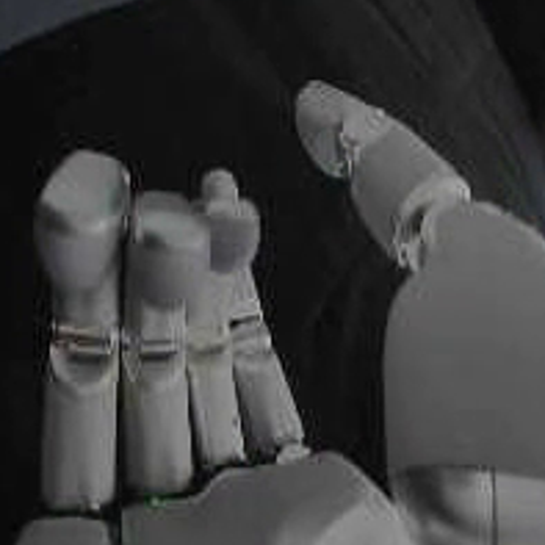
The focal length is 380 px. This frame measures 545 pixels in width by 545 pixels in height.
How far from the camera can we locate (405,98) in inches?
53.75

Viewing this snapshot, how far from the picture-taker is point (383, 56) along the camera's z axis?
1.300 metres

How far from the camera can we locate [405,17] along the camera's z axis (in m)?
1.470

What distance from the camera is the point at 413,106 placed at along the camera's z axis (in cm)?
140.3
